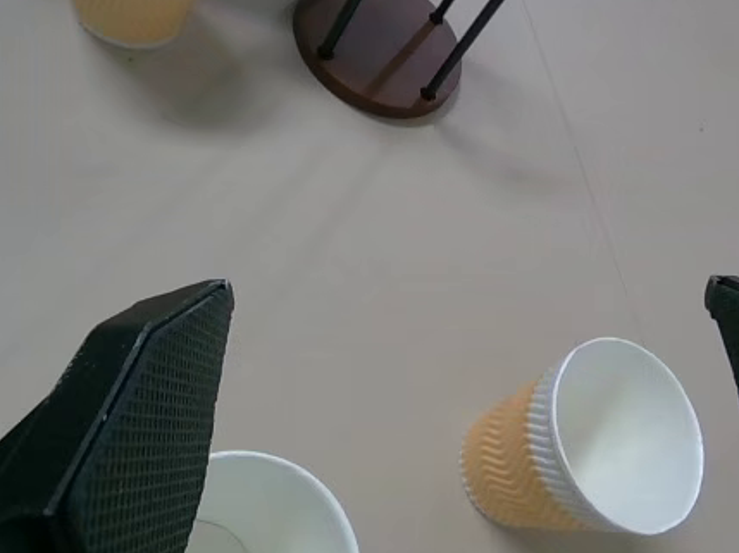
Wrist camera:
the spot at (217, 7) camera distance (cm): 36.3
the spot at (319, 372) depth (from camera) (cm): 30.9
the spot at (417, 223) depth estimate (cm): 36.4
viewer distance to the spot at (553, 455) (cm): 24.8
